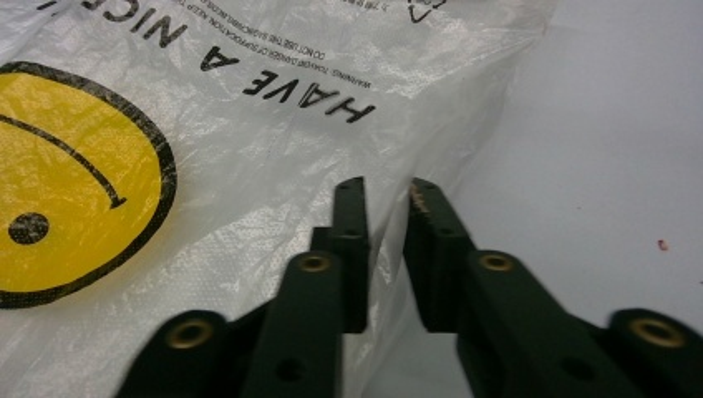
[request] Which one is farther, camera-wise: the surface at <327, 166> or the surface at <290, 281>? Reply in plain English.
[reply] I think the surface at <327, 166>.
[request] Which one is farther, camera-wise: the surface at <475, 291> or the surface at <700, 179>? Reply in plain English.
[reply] I think the surface at <700, 179>.
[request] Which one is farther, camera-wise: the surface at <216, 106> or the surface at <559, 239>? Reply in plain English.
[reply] I think the surface at <216, 106>.
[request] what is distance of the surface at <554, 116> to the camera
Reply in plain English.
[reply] The camera is 7.3 inches from the surface at <554, 116>.
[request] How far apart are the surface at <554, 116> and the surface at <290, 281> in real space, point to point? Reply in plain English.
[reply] Close to 6.8 inches.
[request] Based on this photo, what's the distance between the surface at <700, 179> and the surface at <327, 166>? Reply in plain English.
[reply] Estimated: 6.7 inches.
